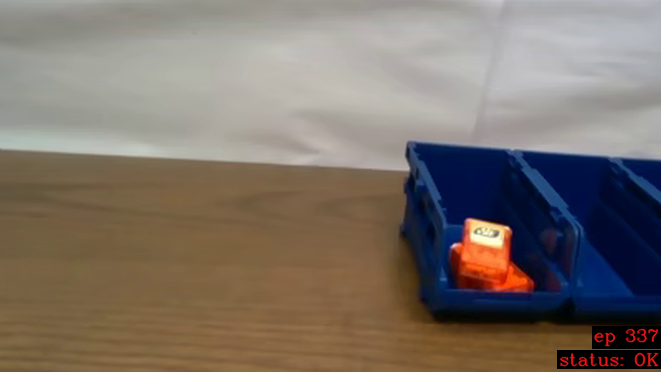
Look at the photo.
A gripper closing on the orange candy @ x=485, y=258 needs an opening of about 3.5 cm.
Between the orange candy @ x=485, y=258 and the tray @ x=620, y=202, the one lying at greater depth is the tray.
